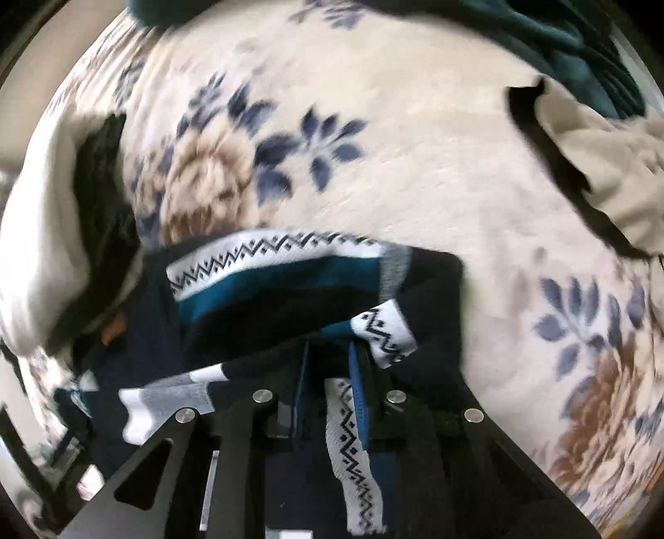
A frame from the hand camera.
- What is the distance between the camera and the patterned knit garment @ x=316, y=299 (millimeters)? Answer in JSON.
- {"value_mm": 122}
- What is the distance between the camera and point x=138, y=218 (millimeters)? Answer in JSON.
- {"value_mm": 166}
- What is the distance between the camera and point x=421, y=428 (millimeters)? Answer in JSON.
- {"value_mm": 61}
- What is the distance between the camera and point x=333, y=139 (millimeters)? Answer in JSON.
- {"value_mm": 139}
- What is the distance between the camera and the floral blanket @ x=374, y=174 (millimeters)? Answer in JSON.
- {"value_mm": 135}
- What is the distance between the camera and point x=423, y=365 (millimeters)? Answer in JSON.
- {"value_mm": 103}
